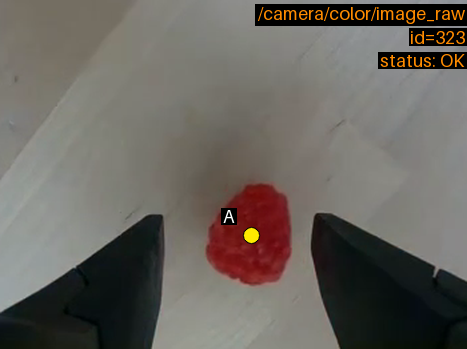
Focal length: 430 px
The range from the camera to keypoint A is 4.6 inches.
